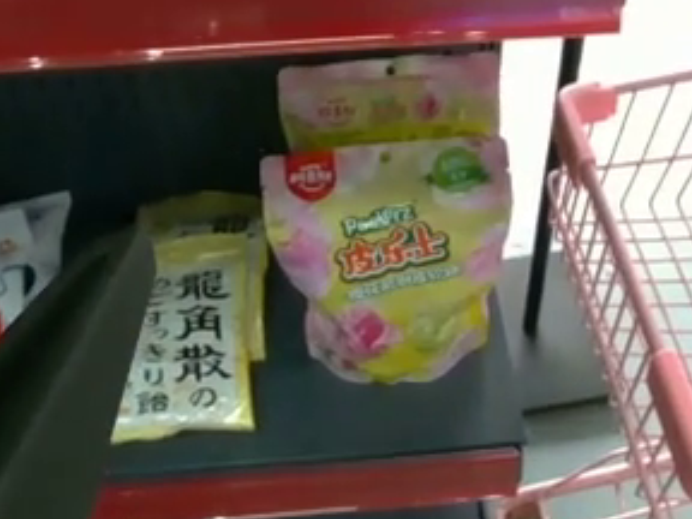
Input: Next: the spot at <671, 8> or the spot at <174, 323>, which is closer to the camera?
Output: the spot at <174, 323>
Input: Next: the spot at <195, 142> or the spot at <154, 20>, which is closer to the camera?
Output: the spot at <154, 20>
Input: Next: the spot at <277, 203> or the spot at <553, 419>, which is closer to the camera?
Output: the spot at <277, 203>
